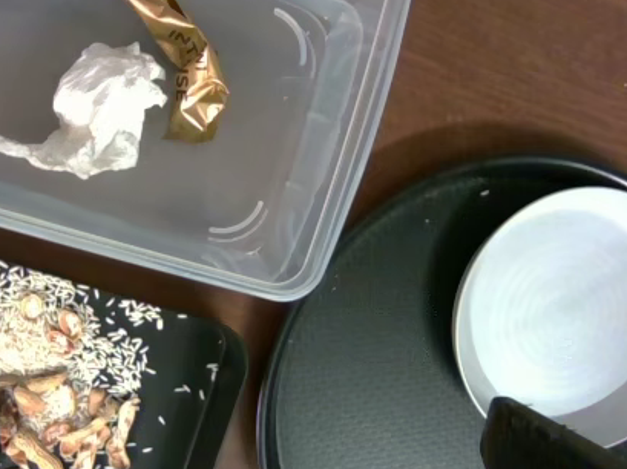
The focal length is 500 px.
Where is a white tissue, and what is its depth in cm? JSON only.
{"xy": [106, 95], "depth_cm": 26.1}
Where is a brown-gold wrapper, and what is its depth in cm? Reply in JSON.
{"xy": [201, 86], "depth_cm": 28.5}
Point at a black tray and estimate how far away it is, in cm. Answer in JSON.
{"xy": [371, 420], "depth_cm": 35.1}
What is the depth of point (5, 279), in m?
0.31
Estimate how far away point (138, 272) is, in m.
0.32
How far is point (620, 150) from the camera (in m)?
0.36
